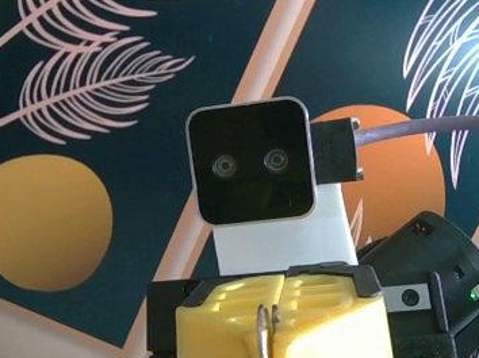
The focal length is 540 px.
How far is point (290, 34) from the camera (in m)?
0.640
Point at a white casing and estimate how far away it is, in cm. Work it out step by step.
Pixel: (256, 247)
Endpoints: (216, 244), (348, 222)
Size in pixels = √((348 - 216)² + (244 - 222)²) = 134 px
Real size ≈ 4.9 cm
Depth = focal length × real size / size in pixels = 540 × 4.9 / 134 = 19.7 cm
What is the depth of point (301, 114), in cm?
18.3
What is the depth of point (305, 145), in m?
0.185
